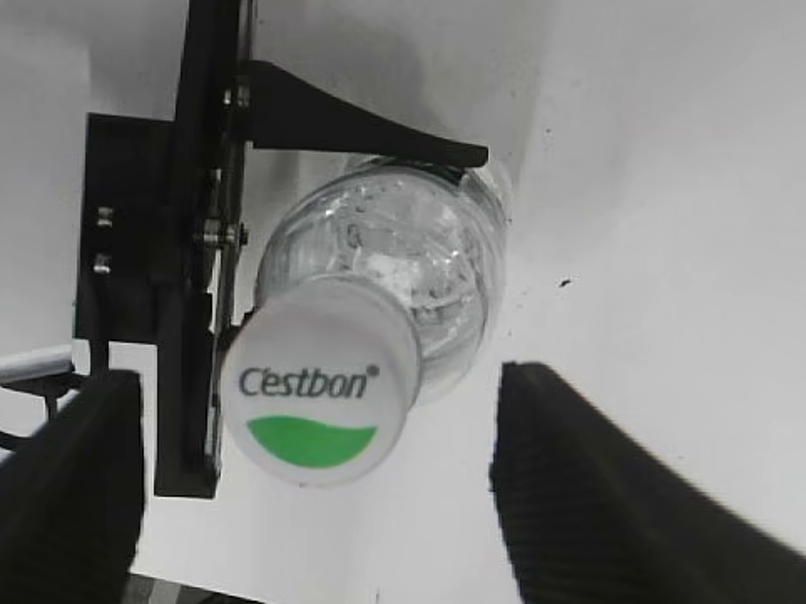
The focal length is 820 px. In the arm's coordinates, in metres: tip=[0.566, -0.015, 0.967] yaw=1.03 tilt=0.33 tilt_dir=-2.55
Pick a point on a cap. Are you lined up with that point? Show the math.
Cap: pixel (311, 397)
Spot straight below the gripper: (329, 415)
Gap right in the picture: about -0.002 m
Gap up in the picture: about 0.002 m
Picture right, in the arm's axes = (cos(yaw), sin(yaw)) = (cos(1.03), sin(1.03)) = (0.515, 0.857)
Picture up, in the arm's axes = (-sin(yaw), cos(yaw)) = (-0.857, 0.515)
Move = gap right * picture right + gap up * picture up = -0.002 * (0.515, 0.857) + 0.002 * (-0.857, 0.515) = (-0.003, -0.001) m
New position = tip + move = (0.566, -0.015) + (-0.003, -0.001) = (0.563, -0.016) m
Length of the move = sqrt((-0.003)^2 + (-0.001)^2) = 0.003 m
Lined up (within 0.02 m)? 0.003 < 0.02, so yes
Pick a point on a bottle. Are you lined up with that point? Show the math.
Bottle: pixel (410, 261)
Spot straight below the gripper: (329, 415)
Gap right in the picture: about 0.001 m
Gap up in the picture: about 0.006 m
Picture right, in the arm's axes = (cos(yaw), sin(yaw)) = (cos(1.03), sin(1.03)) = (0.515, 0.857)
Picture up, in the arm's axes = (-sin(yaw), cos(yaw)) = (-0.857, 0.515)
Move = gap right * picture right + gap up * picture up = 0.001 * (0.515, 0.857) + 0.006 * (-0.857, 0.515) = (-0.005, 0.004) m
New position = tip + move = (0.566, -0.015) + (-0.005, 0.004) = (0.561, -0.011) m
Length of the move = sqrt((-0.005)^2 + 0.004^2) = 0.006 m
Lined up (within 0.02 m)? 0.006 < 0.02, so yes
